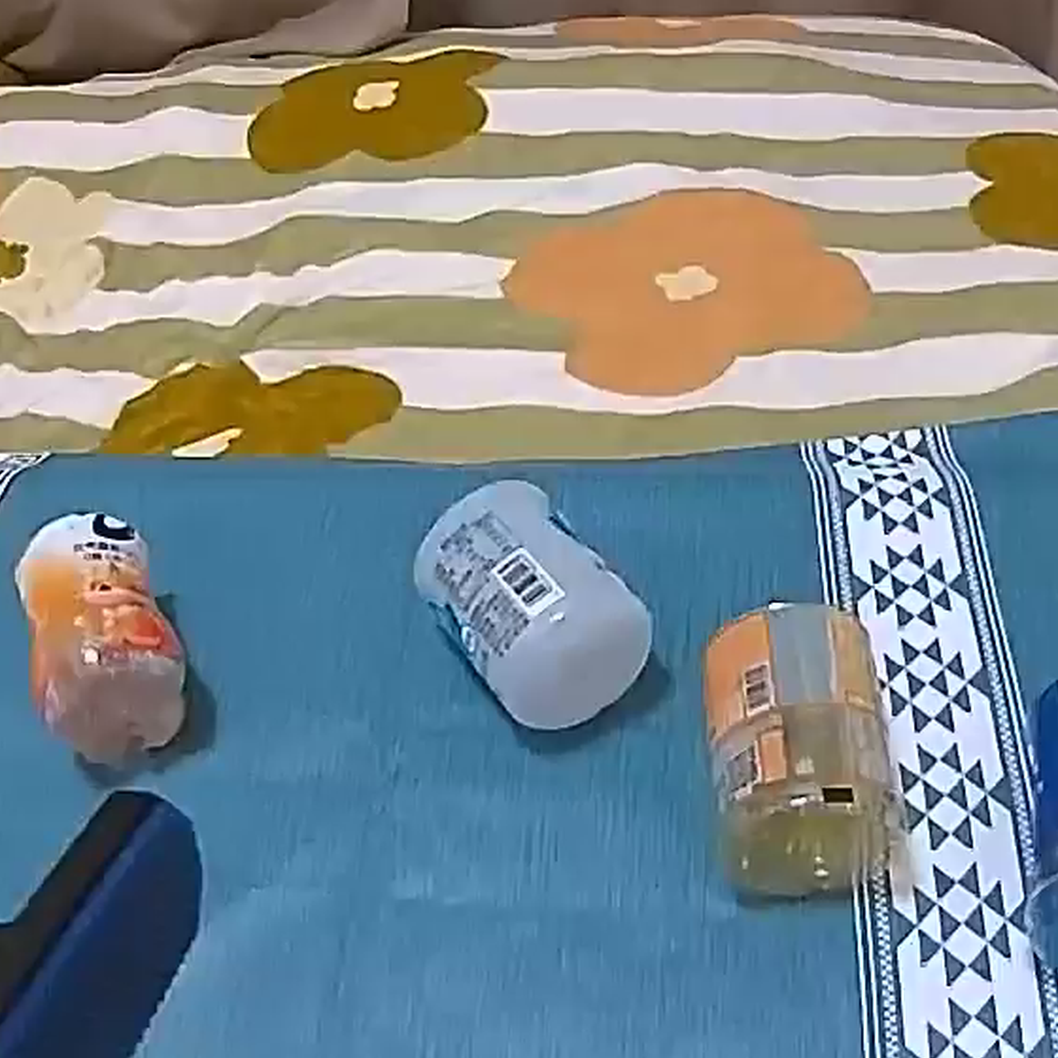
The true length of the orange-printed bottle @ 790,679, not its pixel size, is 97 millimeters.
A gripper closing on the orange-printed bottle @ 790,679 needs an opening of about 55 millimeters.
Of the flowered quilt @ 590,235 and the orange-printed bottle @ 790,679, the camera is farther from the flowered quilt.
